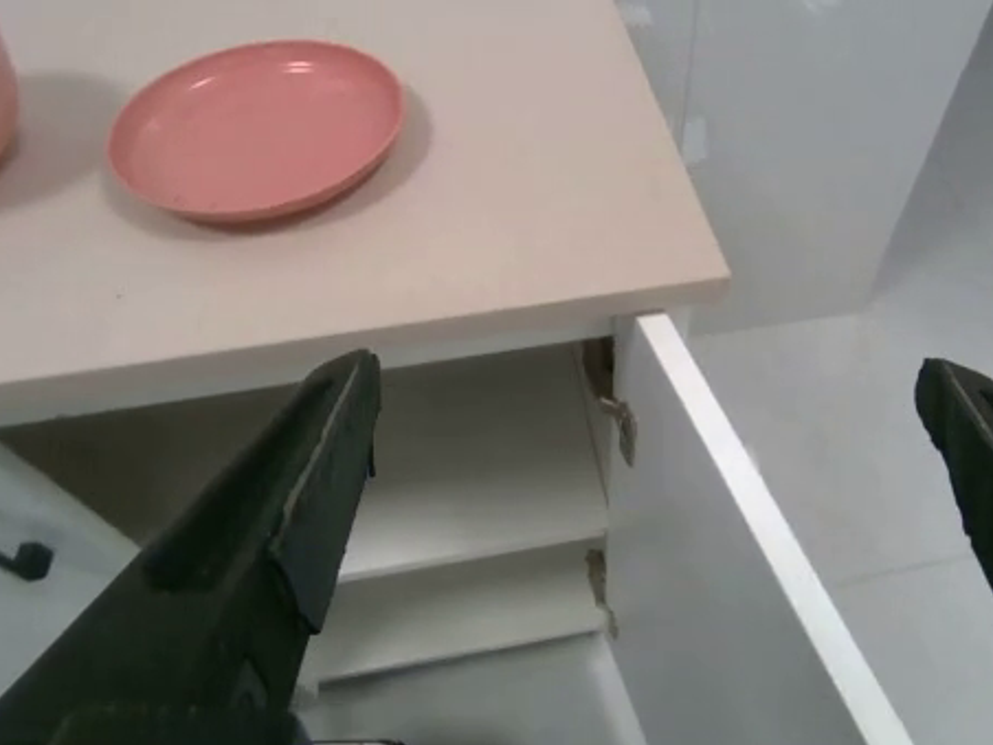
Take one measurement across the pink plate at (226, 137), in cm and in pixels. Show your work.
Physical size ≈ 16.7 cm
Edge pixels: (110, 161), (403, 103)
Size in pixels = √((403 − 110)² + (161 − 103)²) = 299 px
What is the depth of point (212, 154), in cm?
43.2
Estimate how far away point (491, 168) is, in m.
0.433
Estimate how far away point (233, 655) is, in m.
0.075
